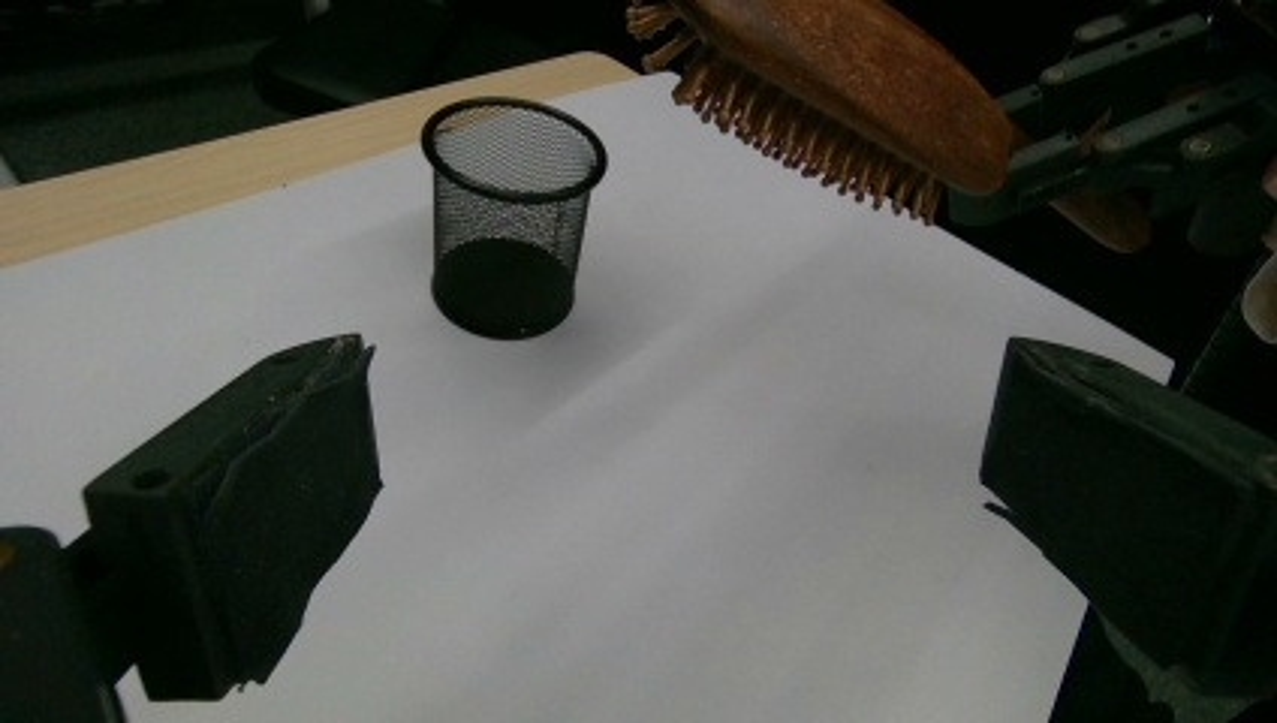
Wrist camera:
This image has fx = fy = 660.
The arm sets a ruler down so it separates the cup from the brown wooden hairbrush. Which side of the ruler is the cup on in the image, left or right?
Answer:
Left
Suppose the cup stays put and the brown wooden hairbrush gets nudged away from it. Seen from the camera, does the brown wooden hairbrush slide left or right?
Answer:
Right
Were the two exactly the same model, which would appear tinier in this gripper's view, the cup or the brown wooden hairbrush?
Answer:
The cup
If something moved straight from the lens to each object at the same pace, which trip, to the brown wooden hairbrush or the cup, would be quicker?
Answer:
The brown wooden hairbrush
